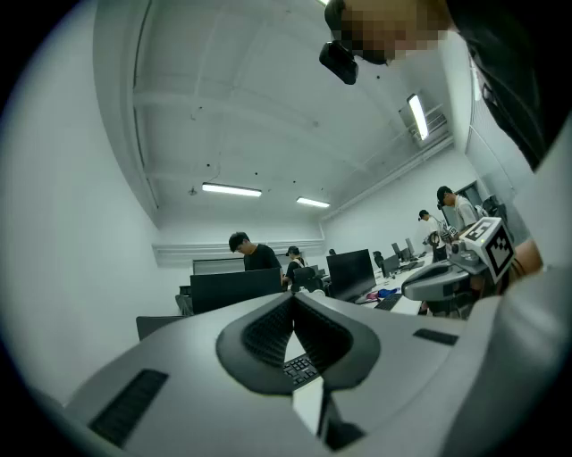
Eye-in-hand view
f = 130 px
### In this picture, how far from the camera is the spot at (233,179) (m)? Leave out the unit.
2.97

### Estimate the camera's range to the spot at (306,146). Measure in m. Leave out the unit.
2.63

### What depth does the camera see the spot at (248,215) at (m)? Leave out the unit.
3.90

### So how far away from us is the spot at (184,218) in this picture (m)? Leave out the unit.
2.96

### If I'm looking through this camera, how far away is the spot at (369,115) (m)? Leave out the unit.
2.01

### The spot at (302,248): more than 8 m from the lens or not?
no

